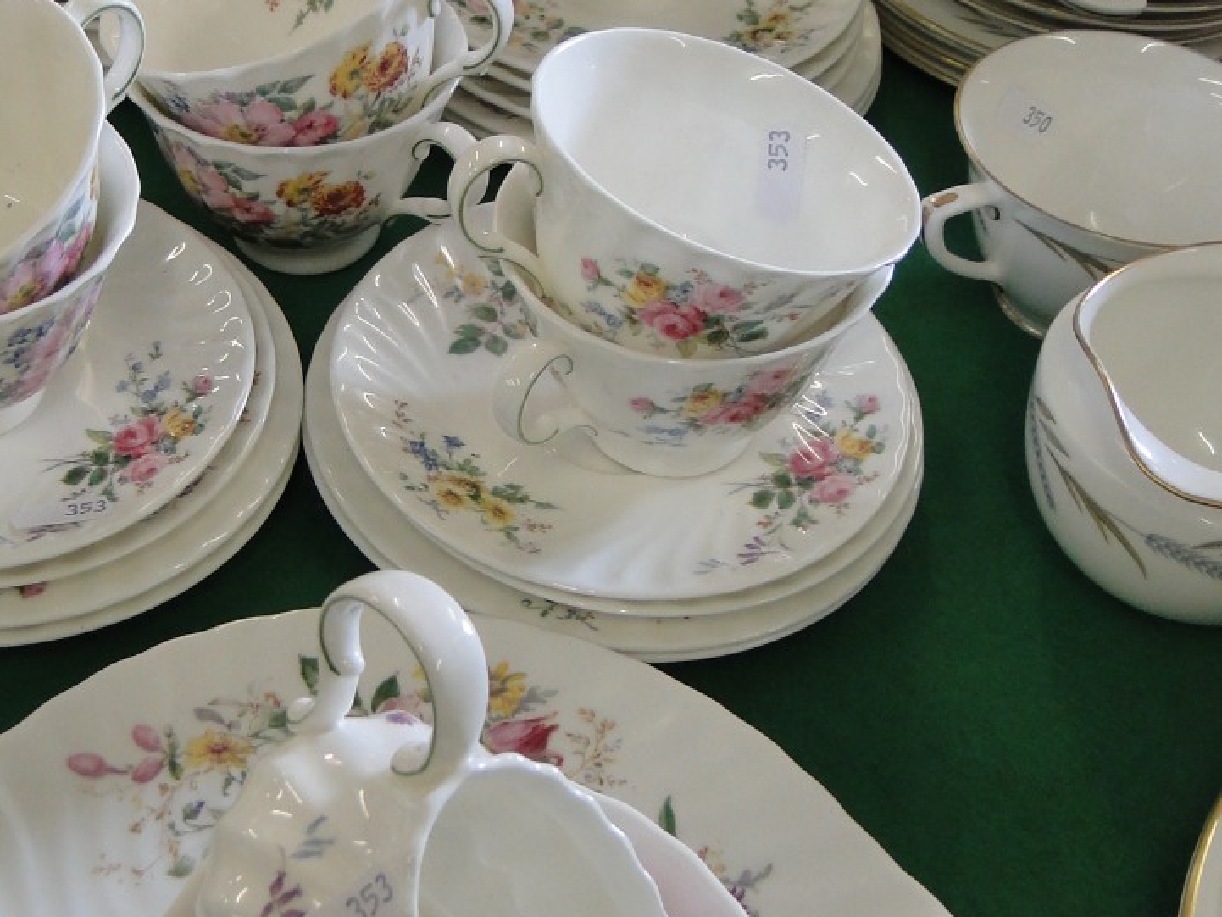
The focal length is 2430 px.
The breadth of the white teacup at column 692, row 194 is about 3.4 inches.
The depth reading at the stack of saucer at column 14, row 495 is 24.8 inches.
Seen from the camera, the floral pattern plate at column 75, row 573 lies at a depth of 24.4 inches.
